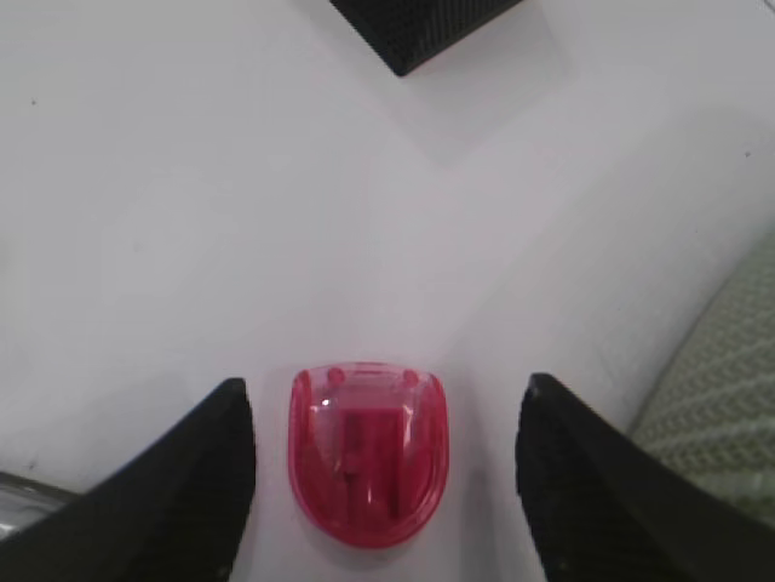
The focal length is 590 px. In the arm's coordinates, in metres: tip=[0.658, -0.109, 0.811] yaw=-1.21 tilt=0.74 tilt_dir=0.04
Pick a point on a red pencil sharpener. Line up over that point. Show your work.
Red pencil sharpener: pixel (366, 452)
Where the gripper would land: (359, 398)
Gap right in the image ≈ 0.002 m
Gap up in the image ≈ -0.012 m
Image right, in the arm's axes = (cos(yaw), sin(yaw)) = (cos(-1.21), sin(-1.21)) = (0.353, -0.936)
Image up, in the arm's axes = (-sin(yaw), cos(yaw)) = (0.936, 0.353)
Move = gap right × image right + gap up × image up = 0.002 × (0.353, -0.936) + (-0.012) × (0.936, 0.353) = (-0.011, -0.006) m
Goal = tip + move = (0.658, -0.109) + (-0.011, -0.006) = (0.647, -0.115) m
Length of the move = √((-0.011)² + (-0.006)²) = 0.013 m
Already lined up (within 0.02 m)? 0.013 < 0.02, so yes
